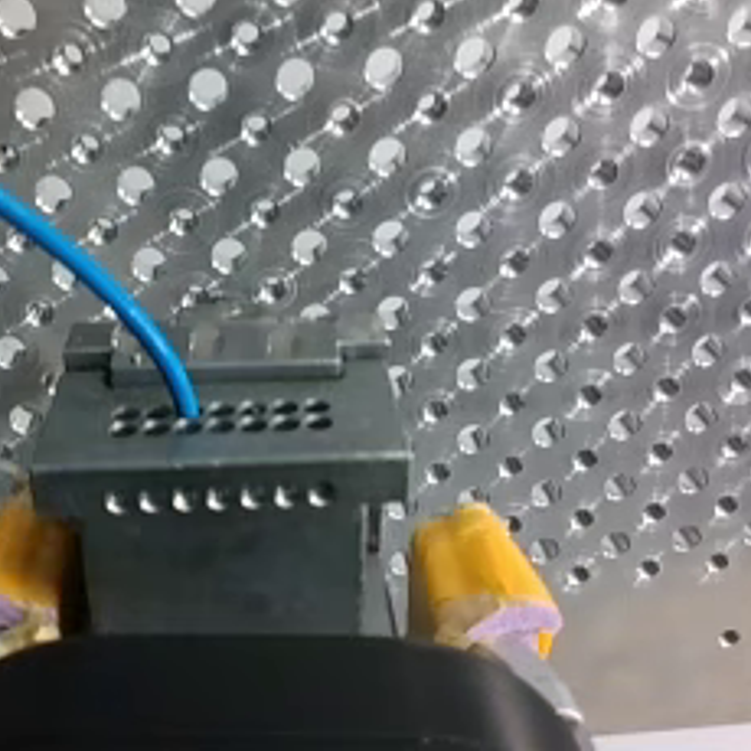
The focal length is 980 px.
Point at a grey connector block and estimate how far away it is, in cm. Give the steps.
Pixel: (220, 504)
Edge pixels: (34, 476), (406, 476)
Size in the image = 406 − 34 = 372 px
True size ≈ 4.1 cm
Distance from the camera = focal length × true size / size in the image = 980 × 4.1 / 372 = 10.8 cm
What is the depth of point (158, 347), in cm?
11.3
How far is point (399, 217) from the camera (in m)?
0.24
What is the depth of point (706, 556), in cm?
28.7
